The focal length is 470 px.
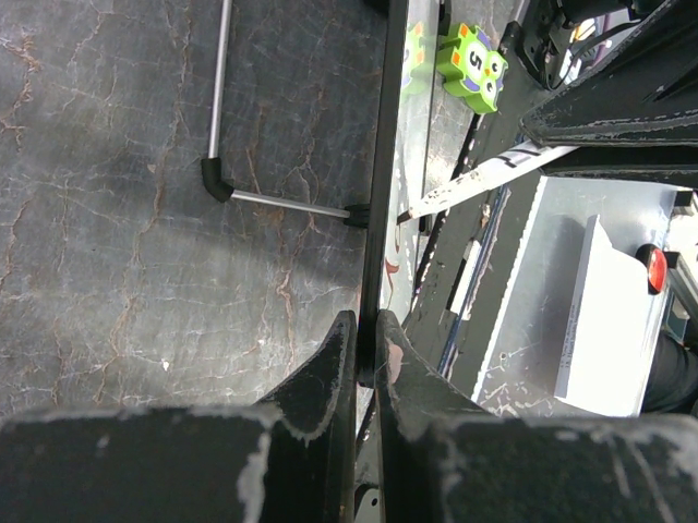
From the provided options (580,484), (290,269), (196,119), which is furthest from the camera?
(290,269)

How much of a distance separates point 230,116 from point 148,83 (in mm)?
46

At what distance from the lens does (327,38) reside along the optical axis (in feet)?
1.022

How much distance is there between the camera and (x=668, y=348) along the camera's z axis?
886 millimetres

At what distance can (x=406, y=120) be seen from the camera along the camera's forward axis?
15.9cm

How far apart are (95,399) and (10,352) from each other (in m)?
0.045

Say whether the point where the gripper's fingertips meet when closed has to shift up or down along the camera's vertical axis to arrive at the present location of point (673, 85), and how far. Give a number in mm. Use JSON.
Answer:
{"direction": "up", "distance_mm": 72}

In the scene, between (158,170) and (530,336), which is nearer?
(158,170)

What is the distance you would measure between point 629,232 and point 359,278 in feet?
1.633

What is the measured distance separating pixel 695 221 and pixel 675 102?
802mm

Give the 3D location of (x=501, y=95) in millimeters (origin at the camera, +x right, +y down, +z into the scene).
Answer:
(143, -156, 435)

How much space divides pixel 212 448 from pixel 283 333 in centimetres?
27.8

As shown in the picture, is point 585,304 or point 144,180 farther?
point 585,304

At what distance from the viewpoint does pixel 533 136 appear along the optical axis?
15.7 centimetres

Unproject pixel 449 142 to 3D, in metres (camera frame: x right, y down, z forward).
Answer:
(0.086, -0.101, 0.395)

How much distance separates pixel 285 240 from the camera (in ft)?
0.995

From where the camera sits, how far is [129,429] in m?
0.035

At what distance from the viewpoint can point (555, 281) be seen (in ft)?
1.723

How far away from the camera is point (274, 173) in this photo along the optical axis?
11.59 inches

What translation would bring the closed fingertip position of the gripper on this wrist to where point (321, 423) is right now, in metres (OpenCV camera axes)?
(-0.010, 0.005, -0.080)

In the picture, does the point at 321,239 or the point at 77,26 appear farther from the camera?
the point at 321,239

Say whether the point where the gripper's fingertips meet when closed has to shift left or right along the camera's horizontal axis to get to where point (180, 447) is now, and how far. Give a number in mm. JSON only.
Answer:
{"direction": "left", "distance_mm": 18}

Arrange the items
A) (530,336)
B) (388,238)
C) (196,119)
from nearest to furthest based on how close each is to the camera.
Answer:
(388,238) → (196,119) → (530,336)

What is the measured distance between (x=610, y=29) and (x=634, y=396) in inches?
19.22

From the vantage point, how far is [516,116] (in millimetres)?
452

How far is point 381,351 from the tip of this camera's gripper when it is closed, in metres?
0.040

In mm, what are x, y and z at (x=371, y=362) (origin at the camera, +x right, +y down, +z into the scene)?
(5, 22, 100)
